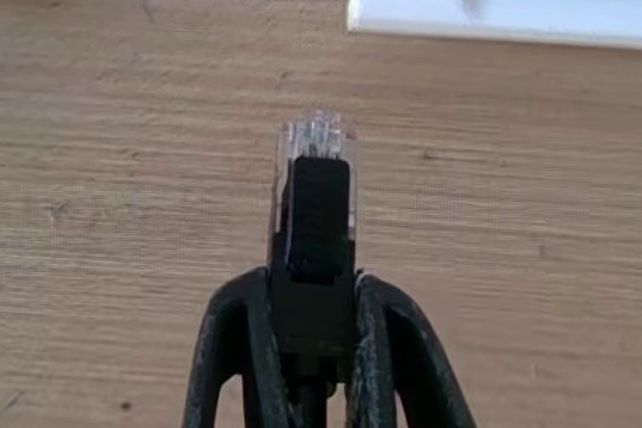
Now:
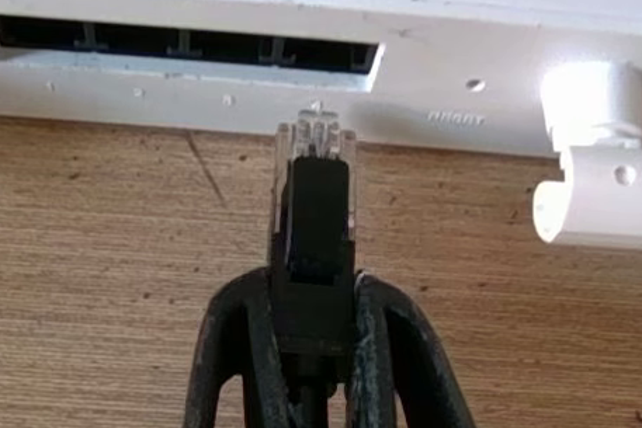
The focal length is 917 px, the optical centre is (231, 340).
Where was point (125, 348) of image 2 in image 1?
[84, 110]
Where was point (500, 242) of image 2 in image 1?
[339, 46]
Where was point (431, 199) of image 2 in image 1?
[295, 20]
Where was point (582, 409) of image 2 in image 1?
[386, 150]
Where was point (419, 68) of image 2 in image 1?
out of view
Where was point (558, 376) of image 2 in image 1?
[372, 131]
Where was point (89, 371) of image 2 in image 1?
[60, 123]
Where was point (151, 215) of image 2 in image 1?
[104, 28]
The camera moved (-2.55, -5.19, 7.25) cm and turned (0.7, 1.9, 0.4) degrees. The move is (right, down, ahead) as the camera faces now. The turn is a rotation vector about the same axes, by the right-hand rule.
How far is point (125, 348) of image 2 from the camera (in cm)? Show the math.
Same point in image 1: (84, 110)
Lens distortion: small
Corrected for the turn = (84, 110) rotated by (-0.7, -1.9, -0.4) degrees = (52, 122)
Shift in y = 122 - 348 = -226 px
Pixels from centre = 122 - 340 = -218 px
Depth = (focal length · move down - pixels from centre · move ahead) / shift = (917 · (-5.19) - (-218) · 7.25) / (-226) = (-4759.23 - (-1580.5)) / (-226) = -3178.73 / (-226) = 14.1 cm
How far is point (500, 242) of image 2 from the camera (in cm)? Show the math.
Same point in image 1: (339, 46)
Lens distortion: small
Corrected for the turn = (339, 46) rotated by (-0.7, -1.9, -0.4) degrees = (306, 59)
Shift in x = 306 - 500 = -194 px
Pixels from centre = 306 - 231 = 75 px
Depth = (focal length · move right - pixels from centre · move ahead) / shift = (917 · (-2.55) - 75 · 7.25) / (-194) = (-2338.35 - 543.75) / (-194) = -2882.1 / (-194) = 14.9 cm
